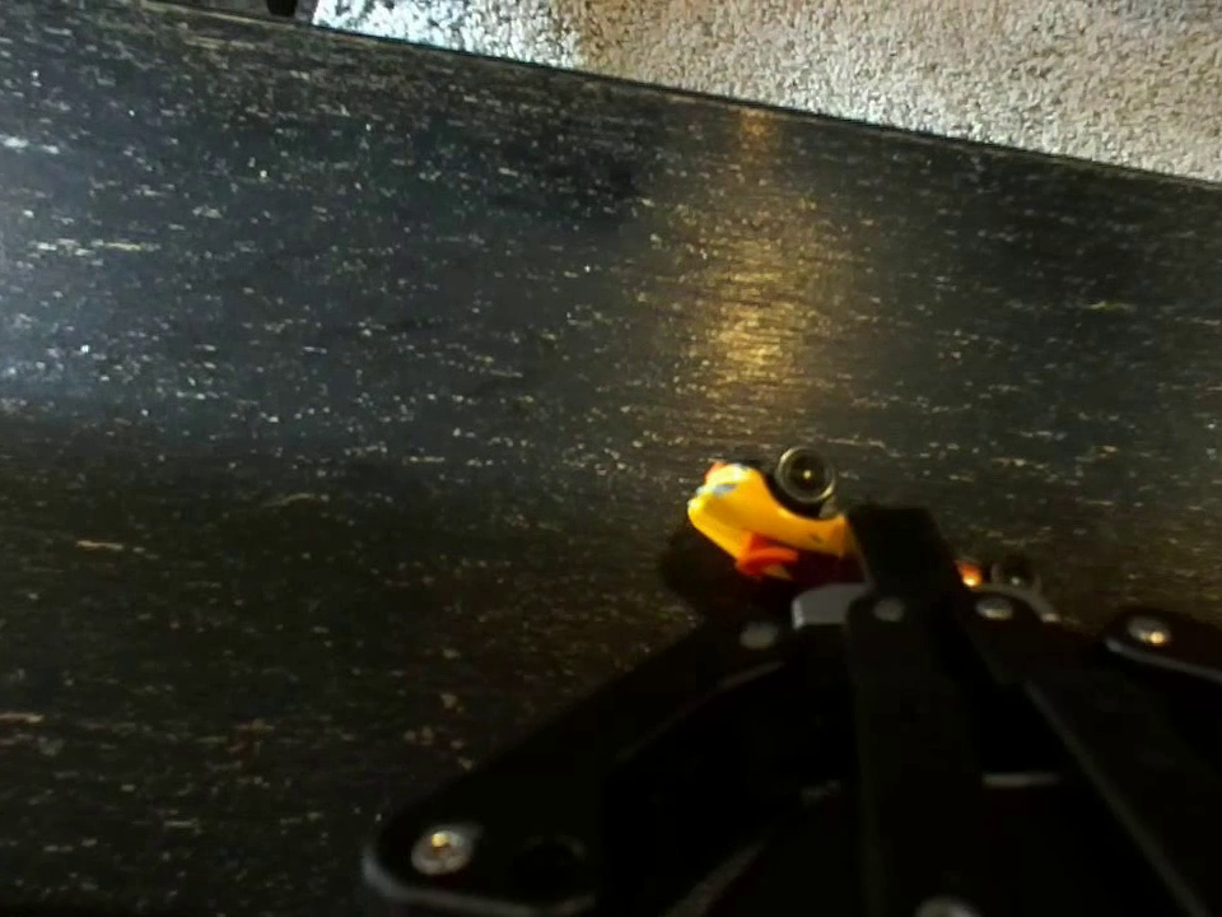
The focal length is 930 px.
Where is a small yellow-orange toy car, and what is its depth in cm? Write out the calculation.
Pixel: (764, 513)
Edge pixels: (758, 466), (780, 577)
Size in pixels = √((780 − 758)² + (577 − 466)²) = 113 px
Real size ≈ 2.4 cm
Depth = focal length × real size ÷ size in pixels = 930 × 2.4 ÷ 113 = 19.8 cm
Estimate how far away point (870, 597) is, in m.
0.132
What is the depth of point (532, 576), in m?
0.189
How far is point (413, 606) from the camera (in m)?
0.184
